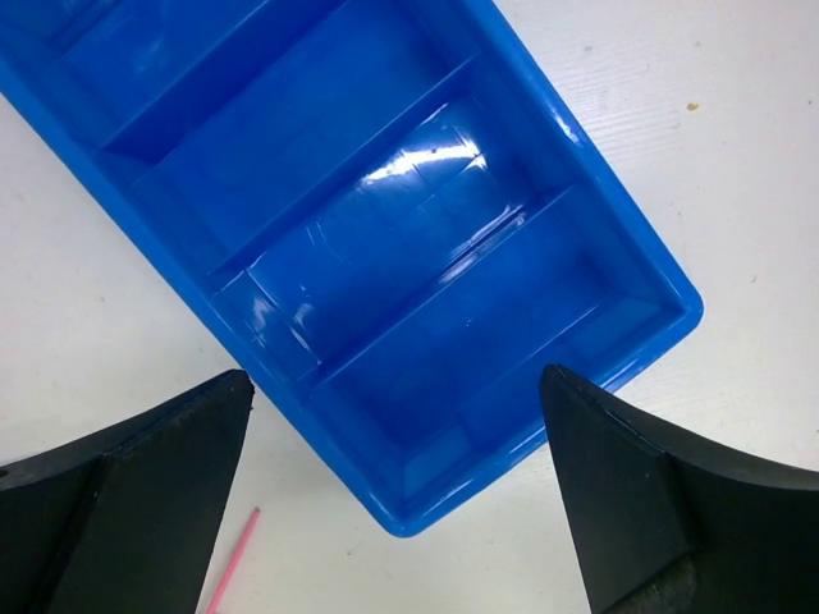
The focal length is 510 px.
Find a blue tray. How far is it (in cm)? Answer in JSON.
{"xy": [362, 184], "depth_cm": 31.0}
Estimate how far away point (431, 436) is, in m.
0.33
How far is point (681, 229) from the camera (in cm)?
32.4
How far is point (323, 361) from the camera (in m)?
0.33
